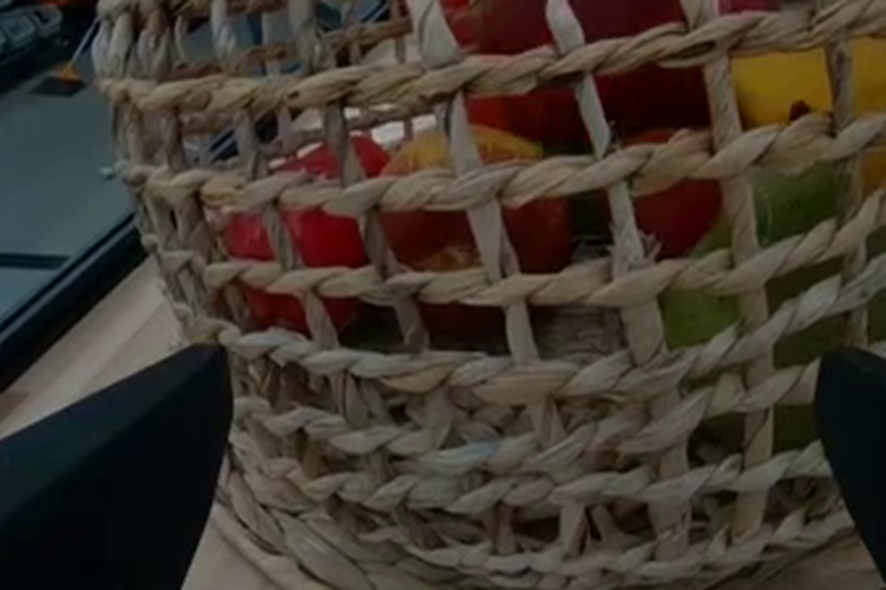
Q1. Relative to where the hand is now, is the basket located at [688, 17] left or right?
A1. Right

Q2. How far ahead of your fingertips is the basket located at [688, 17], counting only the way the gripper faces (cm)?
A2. 7.6cm

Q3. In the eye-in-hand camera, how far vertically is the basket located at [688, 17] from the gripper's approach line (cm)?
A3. 4.0cm up

